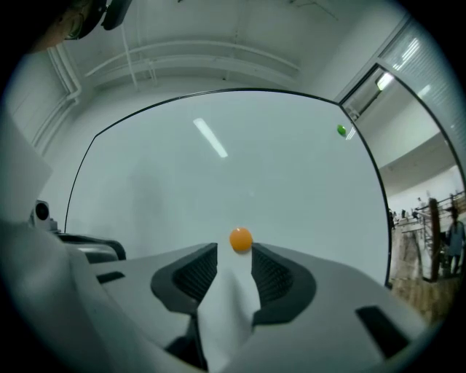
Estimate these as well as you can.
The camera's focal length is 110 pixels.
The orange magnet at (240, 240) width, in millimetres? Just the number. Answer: 30
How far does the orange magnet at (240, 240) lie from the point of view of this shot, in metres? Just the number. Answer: 0.137
